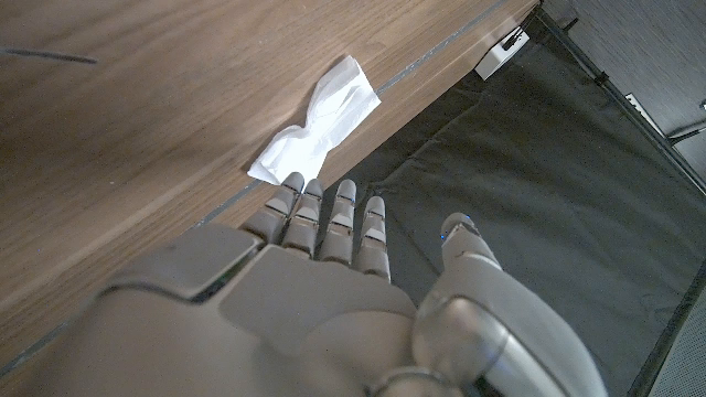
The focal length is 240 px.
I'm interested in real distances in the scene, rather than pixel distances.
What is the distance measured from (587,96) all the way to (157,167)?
3.339 ft

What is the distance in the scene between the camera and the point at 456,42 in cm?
40.9

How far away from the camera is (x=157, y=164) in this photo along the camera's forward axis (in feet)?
0.52

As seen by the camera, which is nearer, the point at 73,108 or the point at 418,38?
the point at 73,108

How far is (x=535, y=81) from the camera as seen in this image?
711 mm

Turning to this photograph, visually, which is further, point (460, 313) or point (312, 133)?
point (312, 133)

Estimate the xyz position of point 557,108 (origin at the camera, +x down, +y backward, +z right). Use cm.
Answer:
(-26.0, -70.0, 57.2)

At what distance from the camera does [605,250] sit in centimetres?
62.6

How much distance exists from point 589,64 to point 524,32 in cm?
21.9

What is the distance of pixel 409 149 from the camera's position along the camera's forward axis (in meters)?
0.62

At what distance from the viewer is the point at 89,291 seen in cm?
21.4

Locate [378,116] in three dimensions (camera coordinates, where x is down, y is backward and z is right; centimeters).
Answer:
(-14.3, -41.7, 3.7)

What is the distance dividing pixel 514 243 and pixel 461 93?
39.2 cm

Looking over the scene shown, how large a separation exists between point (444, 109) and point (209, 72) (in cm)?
63.4

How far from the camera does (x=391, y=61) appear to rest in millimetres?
287

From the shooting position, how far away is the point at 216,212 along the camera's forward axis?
26.8 cm

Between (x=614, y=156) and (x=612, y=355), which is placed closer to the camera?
(x=612, y=355)
